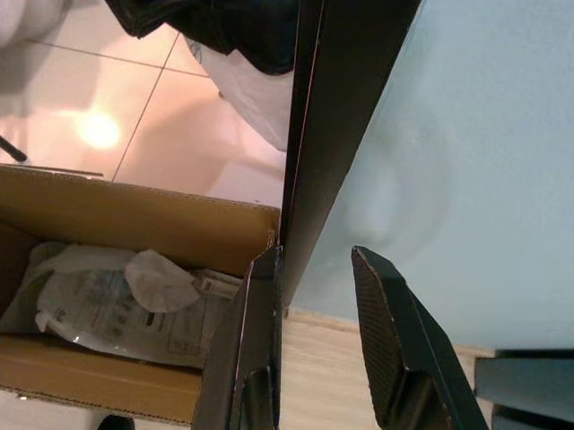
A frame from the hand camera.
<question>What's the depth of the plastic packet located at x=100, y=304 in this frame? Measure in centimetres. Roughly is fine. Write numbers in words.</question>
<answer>fifty-eight centimetres</answer>
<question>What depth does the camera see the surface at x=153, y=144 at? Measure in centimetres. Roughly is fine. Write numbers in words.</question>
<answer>eighty-eight centimetres</answer>
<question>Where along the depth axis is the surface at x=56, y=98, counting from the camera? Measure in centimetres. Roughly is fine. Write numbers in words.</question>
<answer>ninety-three centimetres</answer>
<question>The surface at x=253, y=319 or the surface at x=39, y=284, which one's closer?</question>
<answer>the surface at x=253, y=319</answer>
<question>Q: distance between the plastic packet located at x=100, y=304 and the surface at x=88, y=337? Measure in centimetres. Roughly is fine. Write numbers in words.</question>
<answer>six centimetres</answer>
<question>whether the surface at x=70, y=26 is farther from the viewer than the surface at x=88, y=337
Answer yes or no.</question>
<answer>yes</answer>
